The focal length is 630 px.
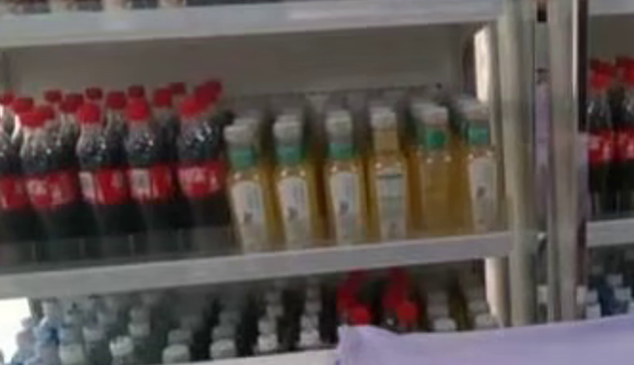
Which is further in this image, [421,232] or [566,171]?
[421,232]

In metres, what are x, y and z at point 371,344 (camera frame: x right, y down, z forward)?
(0.040, 0.120, 0.459)

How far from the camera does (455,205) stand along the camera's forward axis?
0.985 metres

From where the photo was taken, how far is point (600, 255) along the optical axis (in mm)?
1194

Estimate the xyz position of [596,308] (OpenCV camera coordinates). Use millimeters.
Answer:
(474, 211, 990)

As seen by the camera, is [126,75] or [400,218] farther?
[126,75]

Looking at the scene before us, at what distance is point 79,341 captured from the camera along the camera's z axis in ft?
3.629

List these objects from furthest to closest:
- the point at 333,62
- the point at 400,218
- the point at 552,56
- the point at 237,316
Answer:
the point at 333,62 → the point at 237,316 → the point at 400,218 → the point at 552,56

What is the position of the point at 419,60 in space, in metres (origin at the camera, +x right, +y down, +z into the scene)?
(0.207, -0.242, 1.271)

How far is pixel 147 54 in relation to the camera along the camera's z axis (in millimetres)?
1295

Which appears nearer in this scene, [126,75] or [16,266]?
[16,266]

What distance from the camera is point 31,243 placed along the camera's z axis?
102.6 centimetres

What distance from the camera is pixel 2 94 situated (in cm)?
133.0

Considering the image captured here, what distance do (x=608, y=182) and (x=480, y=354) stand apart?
2.162 feet

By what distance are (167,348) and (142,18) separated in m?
0.511

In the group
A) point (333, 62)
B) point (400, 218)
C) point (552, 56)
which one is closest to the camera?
point (552, 56)

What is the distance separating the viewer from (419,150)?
0.981 metres

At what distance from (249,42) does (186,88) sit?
0.149m

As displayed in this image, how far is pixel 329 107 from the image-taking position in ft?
3.561

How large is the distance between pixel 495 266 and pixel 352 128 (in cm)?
44.6

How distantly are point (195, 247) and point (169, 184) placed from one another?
10.3 centimetres

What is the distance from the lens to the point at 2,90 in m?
1.338

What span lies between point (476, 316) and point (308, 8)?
55.0 centimetres
